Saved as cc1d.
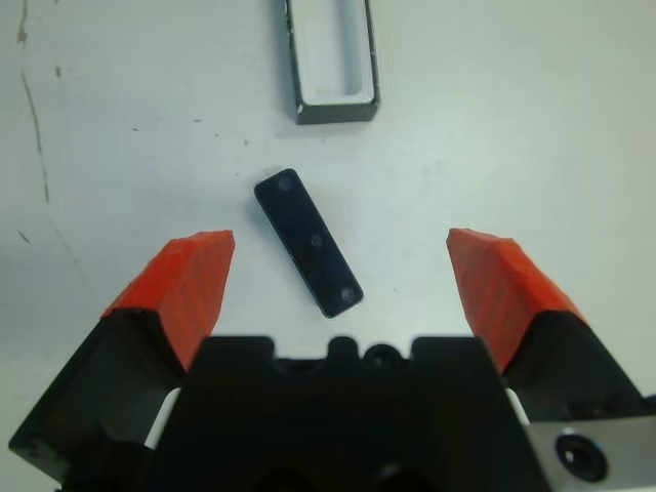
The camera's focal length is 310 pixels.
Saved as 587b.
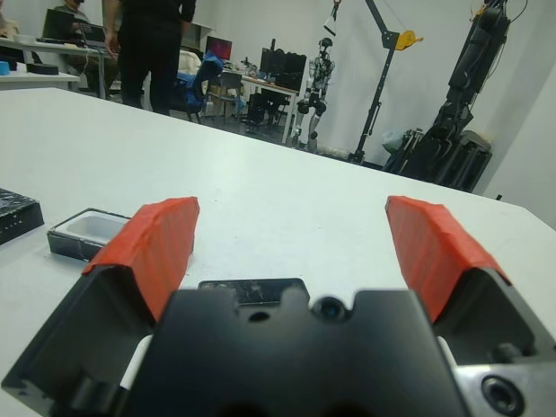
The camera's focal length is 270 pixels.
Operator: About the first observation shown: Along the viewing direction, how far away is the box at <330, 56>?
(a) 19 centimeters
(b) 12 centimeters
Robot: a
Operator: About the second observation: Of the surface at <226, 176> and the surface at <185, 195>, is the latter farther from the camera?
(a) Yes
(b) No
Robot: b
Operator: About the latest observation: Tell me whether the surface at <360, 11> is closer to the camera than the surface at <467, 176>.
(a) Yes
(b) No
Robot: b
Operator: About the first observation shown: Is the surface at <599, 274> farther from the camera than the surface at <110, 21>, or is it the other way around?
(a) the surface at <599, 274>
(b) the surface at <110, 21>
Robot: a
